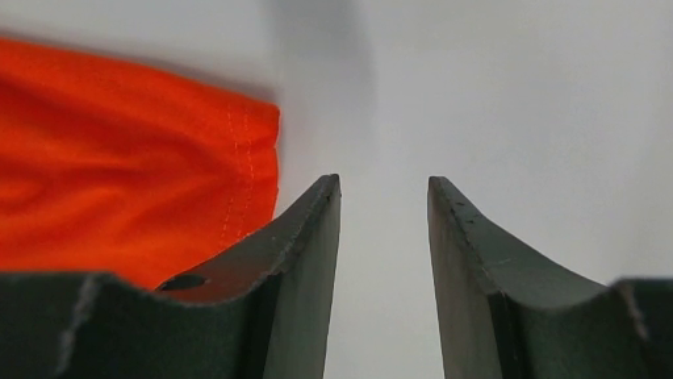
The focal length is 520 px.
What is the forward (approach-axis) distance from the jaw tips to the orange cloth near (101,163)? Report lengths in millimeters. I'd say 25 mm.
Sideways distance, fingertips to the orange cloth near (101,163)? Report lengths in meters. Something like 0.102 m left.
